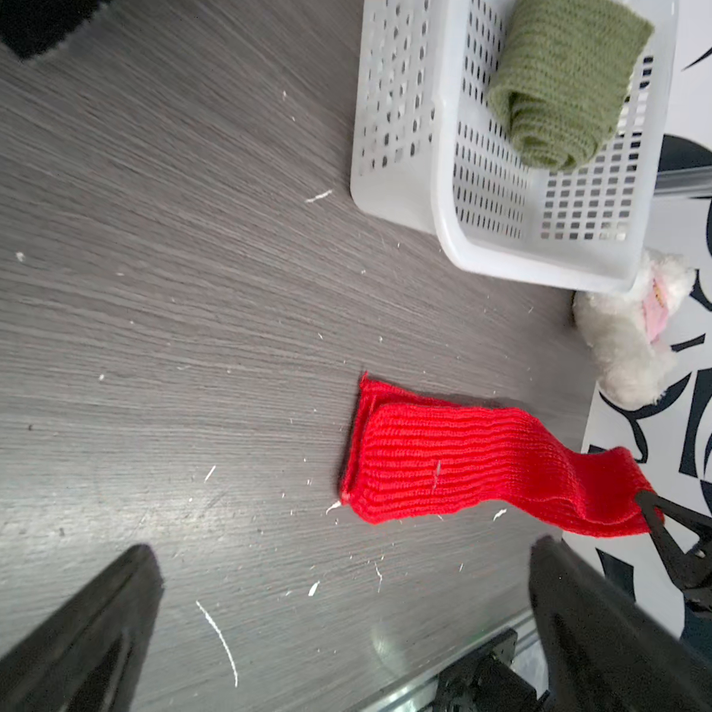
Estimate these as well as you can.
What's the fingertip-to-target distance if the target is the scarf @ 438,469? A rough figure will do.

0.30 m

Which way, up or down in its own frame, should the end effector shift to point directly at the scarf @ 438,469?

down

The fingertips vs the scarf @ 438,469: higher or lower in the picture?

lower

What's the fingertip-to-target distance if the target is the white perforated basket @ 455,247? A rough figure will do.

0.14 m

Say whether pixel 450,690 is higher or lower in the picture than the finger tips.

lower

